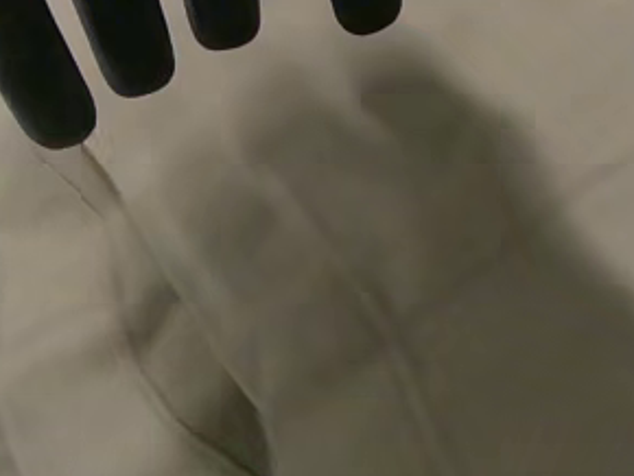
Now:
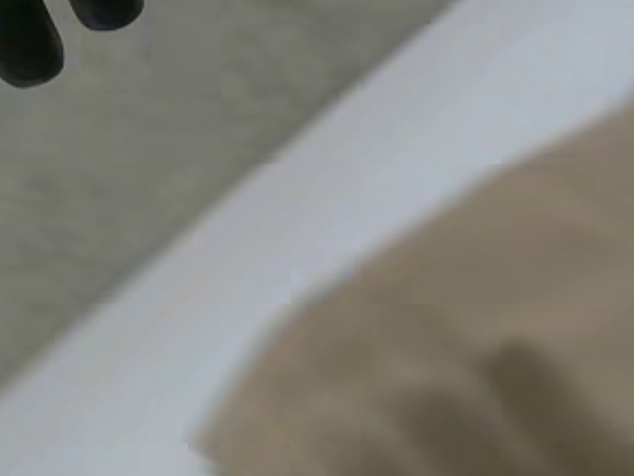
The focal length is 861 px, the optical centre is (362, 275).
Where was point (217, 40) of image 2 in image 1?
out of view
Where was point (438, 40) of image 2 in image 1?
out of view
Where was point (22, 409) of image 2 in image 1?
out of view
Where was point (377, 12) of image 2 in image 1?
out of view
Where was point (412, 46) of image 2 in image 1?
out of view
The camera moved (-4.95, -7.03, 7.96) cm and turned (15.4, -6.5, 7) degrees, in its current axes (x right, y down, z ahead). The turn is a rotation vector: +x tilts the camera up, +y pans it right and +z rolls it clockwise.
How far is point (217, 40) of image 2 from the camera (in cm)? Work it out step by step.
In image 1: out of view, so can't triangulate
Depth ≈ 67.1 cm
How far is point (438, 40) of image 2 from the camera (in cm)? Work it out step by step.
In image 1: out of view, so can't triangulate
Depth ≈ 68.5 cm
